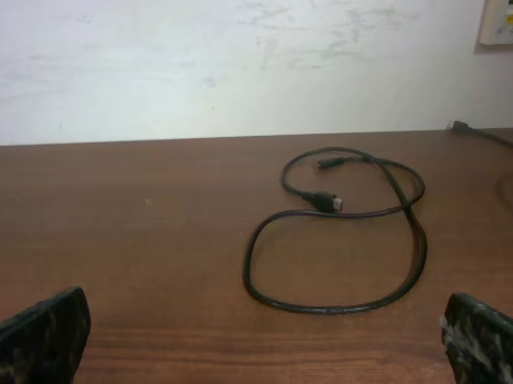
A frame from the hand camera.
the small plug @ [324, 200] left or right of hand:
right
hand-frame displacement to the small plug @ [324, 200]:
6.3 cm to the right; 12.5 cm down; 30.3 cm forward
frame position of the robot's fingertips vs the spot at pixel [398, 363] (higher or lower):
higher
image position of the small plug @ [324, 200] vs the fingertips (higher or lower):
higher
